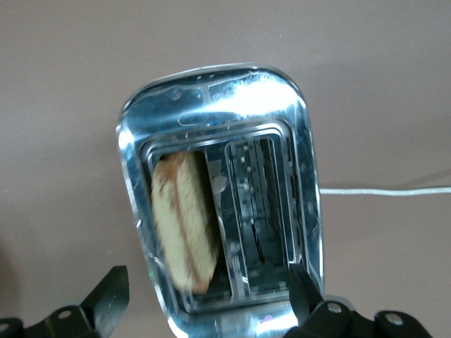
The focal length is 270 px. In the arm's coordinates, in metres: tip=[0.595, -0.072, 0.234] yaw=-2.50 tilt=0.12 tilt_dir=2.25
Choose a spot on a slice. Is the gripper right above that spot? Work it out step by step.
Slice: pixel (185, 218)
Going straight down, the gripper lands at: (213, 222)
Offset right in the picture: about -0.017 m
Offset up in the picture: about 0.019 m
Picture right, in the arm's axes = (cos(yaw), sin(yaw)) = (cos(-2.50), sin(-2.50)) = (-0.801, -0.598)
Picture up, in the arm's axes = (-sin(yaw), cos(yaw)) = (0.598, -0.801)
Move = offset right * picture right + offset up * picture up = -0.017 * (-0.801, -0.598) + 0.019 * (0.598, -0.801) = (0.025, -0.005) m
New position = tip + move = (0.595, -0.072) + (0.025, -0.005) = (0.620, -0.077) m
Distance to move = sqrt(0.025^2 + (-0.005)^2) = 0.025 m
Lined up (within 0.02 m)? 0.025 >= 0.02, so no
